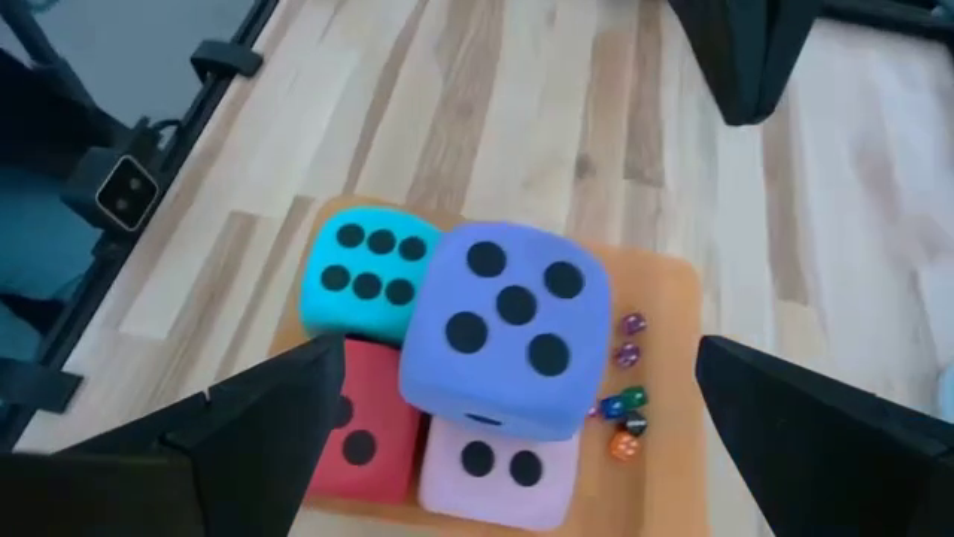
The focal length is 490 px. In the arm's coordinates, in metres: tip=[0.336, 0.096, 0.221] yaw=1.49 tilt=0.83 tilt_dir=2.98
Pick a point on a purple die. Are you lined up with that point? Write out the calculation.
Purple die: at (507, 328)
Spot straight below the gripper: (485, 421)
Gap right in the picture ≈ 0.007 m
Gap up in the picture ≈ 0.033 m
Picture right, in the arm's axes = (cos(yaw), sin(yaw)) = (cos(1.49), sin(1.49)) = (0.081, 0.997)
Picture up, in the arm's axes = (-sin(yaw), cos(yaw)) = (-0.997, 0.081)
Move = gap right * picture right + gap up * picture up = 0.007 * (0.081, 0.997) + 0.033 * (-0.997, 0.081) = (-0.032, 0.010) m
Goal = tip + move = (0.336, 0.096) + (-0.032, 0.010) = (0.304, 0.106) m
Distance to move = sqrt((-0.032)^2 + 0.010^2) = 0.034 m
Lined up (within 0.02 m)? 0.034 >= 0.02, so no
